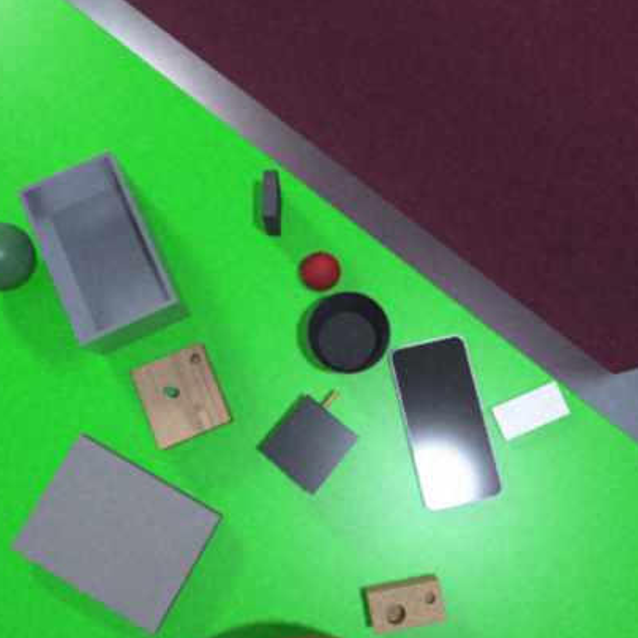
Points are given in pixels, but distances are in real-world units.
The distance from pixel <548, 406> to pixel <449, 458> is 11 cm.
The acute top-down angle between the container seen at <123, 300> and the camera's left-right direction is 65 degrees.
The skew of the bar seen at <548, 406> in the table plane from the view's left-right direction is 23 degrees.
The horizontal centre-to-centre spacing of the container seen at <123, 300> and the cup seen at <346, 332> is 25 cm.
